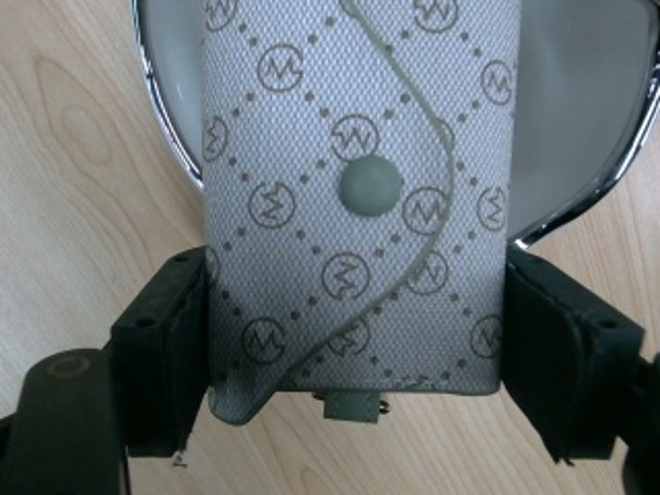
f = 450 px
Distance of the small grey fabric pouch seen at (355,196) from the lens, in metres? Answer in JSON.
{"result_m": 0.079}
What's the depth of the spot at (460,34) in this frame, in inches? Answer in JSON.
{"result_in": 3.0}
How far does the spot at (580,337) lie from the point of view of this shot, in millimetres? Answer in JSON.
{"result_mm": 69}
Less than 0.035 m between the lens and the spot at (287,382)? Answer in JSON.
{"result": false}
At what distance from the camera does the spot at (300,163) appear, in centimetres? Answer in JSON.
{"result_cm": 7.8}
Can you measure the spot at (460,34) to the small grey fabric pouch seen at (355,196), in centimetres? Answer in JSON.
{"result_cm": 3.3}
